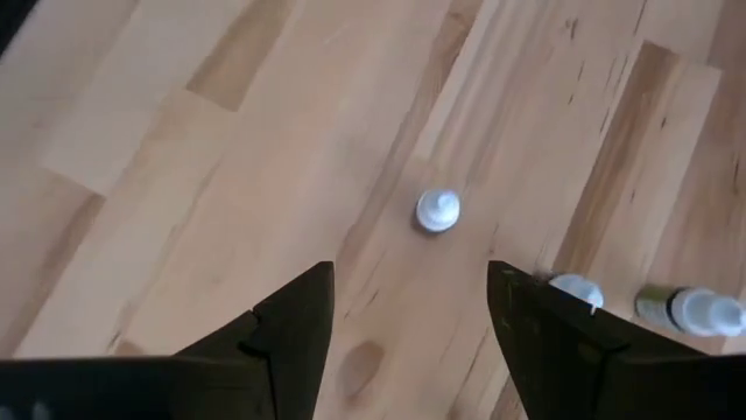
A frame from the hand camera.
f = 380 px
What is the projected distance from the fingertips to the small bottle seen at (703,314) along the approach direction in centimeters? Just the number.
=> 3.1
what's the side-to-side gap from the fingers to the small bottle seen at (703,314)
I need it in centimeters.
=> right: 11.8
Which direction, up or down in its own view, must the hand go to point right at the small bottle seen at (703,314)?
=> down
